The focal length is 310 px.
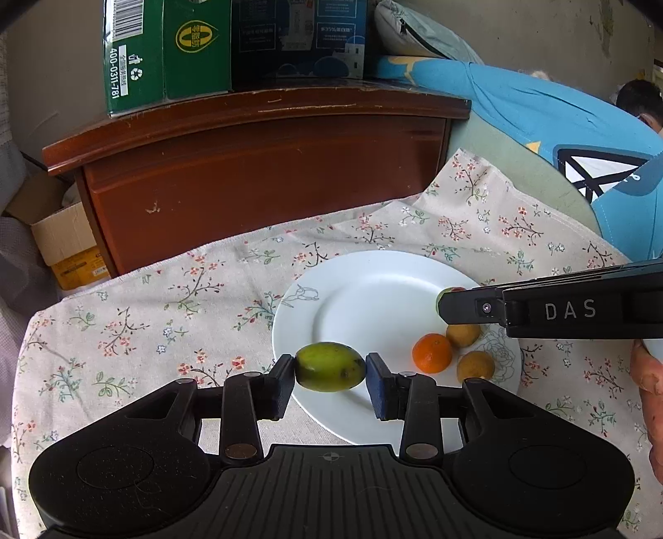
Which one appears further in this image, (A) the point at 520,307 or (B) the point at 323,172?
(B) the point at 323,172

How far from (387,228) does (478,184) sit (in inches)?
5.56

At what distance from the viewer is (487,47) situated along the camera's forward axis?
0.661 metres

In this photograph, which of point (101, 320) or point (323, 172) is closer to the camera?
point (101, 320)

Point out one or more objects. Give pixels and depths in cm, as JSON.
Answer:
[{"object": "green fruit", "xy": [330, 367], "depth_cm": 14.1}]

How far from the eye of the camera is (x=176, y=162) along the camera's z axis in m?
0.246

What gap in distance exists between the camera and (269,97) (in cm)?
23.6

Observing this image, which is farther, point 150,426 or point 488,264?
point 488,264

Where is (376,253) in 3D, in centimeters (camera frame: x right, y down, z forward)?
(4.4, -3.4, 31.0)

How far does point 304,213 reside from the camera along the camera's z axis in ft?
1.175

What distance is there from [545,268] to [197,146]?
405 millimetres

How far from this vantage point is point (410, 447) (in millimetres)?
61

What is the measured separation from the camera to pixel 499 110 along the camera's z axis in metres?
0.301

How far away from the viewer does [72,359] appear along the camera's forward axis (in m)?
0.202

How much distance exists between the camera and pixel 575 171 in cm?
24.0

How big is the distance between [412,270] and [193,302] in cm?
21.2

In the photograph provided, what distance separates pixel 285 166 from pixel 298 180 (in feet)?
0.081

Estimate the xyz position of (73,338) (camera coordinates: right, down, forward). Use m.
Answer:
(-0.252, 0.050, 0.218)
